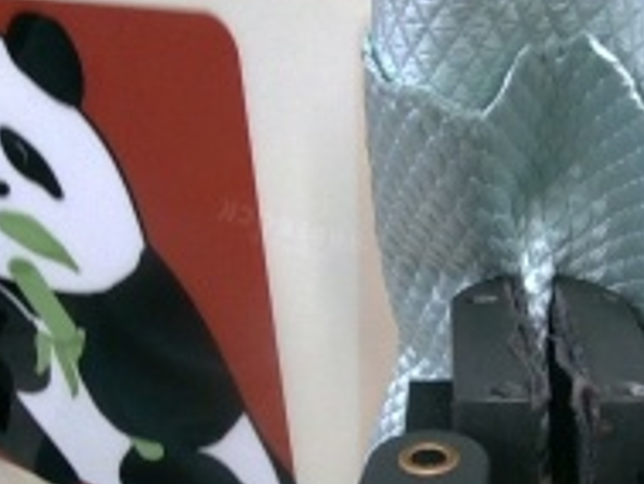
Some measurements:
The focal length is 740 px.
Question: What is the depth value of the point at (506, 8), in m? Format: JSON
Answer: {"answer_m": 0.080}

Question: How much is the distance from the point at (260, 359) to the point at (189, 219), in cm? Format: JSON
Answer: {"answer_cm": 3.2}

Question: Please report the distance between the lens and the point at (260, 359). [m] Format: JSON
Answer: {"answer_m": 0.159}

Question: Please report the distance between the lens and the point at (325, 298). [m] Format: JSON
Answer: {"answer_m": 0.141}

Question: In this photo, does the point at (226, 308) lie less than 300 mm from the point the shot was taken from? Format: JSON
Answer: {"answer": true}

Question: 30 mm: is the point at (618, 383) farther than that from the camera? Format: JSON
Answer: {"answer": true}

